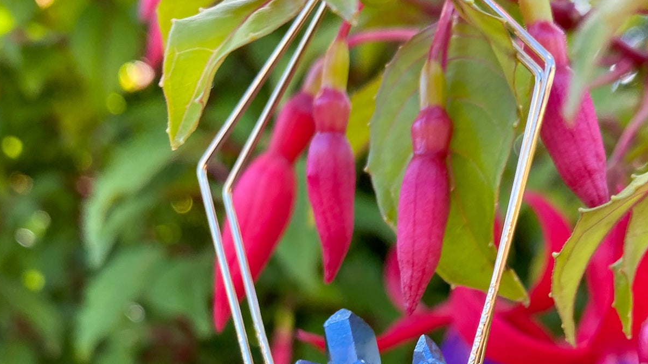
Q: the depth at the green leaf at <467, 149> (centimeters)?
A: It's roughly 16 centimetres from the lens.
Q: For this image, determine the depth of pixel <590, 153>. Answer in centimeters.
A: It's about 15 centimetres away.
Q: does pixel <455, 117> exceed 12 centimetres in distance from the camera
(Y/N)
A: Y
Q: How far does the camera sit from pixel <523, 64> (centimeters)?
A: Close to 15 centimetres.
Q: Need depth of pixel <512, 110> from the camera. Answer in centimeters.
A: Around 16 centimetres.
